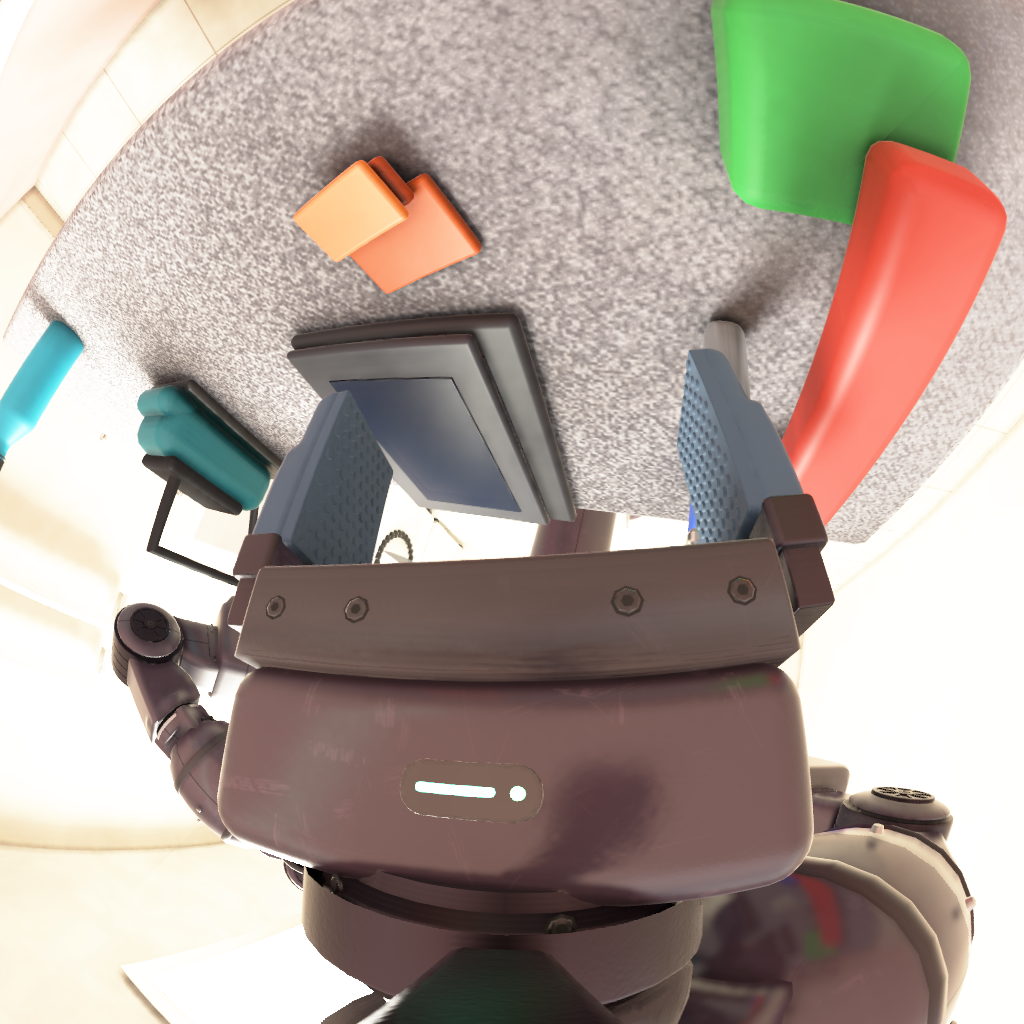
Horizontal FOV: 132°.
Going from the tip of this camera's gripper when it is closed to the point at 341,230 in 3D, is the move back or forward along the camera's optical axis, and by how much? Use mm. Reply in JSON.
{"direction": "forward", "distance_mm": 41}

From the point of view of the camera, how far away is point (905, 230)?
6.2 cm

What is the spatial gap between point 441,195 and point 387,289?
0.072 metres

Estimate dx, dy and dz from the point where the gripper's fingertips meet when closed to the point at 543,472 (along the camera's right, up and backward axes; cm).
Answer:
(2.4, 0.4, -24.0)

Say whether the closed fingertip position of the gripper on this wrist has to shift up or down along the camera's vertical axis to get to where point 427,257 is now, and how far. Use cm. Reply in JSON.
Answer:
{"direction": "up", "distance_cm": 10.1}

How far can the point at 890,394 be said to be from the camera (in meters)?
0.107

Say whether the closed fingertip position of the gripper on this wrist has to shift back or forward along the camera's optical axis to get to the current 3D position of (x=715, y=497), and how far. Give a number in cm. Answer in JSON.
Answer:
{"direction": "back", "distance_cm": 3.2}

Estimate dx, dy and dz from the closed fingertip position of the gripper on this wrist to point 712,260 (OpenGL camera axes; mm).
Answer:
(89, 86, -38)

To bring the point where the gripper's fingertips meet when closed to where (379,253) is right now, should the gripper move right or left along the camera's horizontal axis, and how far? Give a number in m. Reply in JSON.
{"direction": "left", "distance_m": 0.072}

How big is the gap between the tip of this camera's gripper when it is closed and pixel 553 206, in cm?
11.4

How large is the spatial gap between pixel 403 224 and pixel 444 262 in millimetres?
30

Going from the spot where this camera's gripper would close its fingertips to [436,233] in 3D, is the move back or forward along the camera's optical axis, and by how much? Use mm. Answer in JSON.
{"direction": "forward", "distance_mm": 55}

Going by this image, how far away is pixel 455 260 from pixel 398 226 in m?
0.034

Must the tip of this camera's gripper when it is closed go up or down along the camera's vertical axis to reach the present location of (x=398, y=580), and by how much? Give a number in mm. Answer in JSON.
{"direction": "down", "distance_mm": 40}

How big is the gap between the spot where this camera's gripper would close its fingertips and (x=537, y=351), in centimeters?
14.6

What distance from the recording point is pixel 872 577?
199.5cm

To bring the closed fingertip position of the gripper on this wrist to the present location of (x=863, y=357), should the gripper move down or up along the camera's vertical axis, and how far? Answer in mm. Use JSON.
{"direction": "up", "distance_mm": 19}

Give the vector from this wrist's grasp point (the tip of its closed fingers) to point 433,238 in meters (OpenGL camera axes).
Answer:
(-0.041, 0.105, -0.058)

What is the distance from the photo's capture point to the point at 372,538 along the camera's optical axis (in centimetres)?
13.1

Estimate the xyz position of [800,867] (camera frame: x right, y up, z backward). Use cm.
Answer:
(8.4, -10.3, -8.0)
